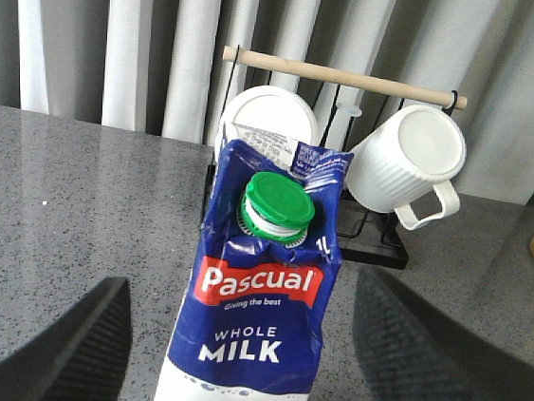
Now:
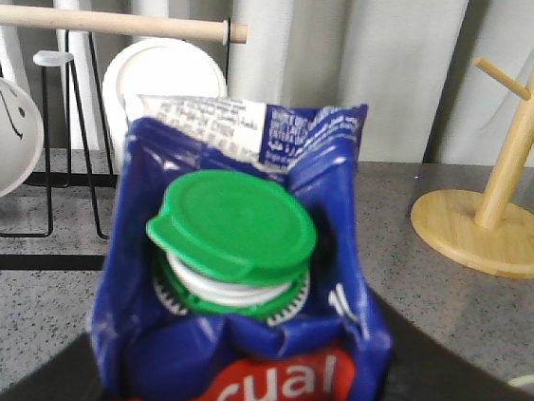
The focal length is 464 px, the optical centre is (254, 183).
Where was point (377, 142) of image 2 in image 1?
[495, 184]
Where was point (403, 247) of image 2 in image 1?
[528, 272]
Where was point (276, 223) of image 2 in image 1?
moved
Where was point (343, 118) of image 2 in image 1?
moved
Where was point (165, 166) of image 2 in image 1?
moved
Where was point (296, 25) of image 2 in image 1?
[460, 87]
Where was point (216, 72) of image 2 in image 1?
[460, 133]
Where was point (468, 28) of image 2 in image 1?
out of view
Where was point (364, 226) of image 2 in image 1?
[496, 251]
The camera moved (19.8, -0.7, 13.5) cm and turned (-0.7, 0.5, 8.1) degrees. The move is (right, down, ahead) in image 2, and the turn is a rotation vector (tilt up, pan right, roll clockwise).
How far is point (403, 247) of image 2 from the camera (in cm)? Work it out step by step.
In image 1: (528, 272)
Lens distortion: small
With the camera's turn undone = (528, 272) rotated by (0.7, -0.5, -8.1) degrees = (531, 227)
Shift in x = 531 - 403 = 128 px
Pixels from centre = 531 - 254 = 277 px
Depth = (focal length * move right - pixels from centre * move ahead) / shift = (464 * 19.8 - 277 * 13.5) / 128 = (9187.2 - 3739.5) / 128 = 5447.7 / 128 = 42.6 cm
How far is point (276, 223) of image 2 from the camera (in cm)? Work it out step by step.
In image 1: it moved, so can't triangulate
Estimated depth ≈ 8.8 cm
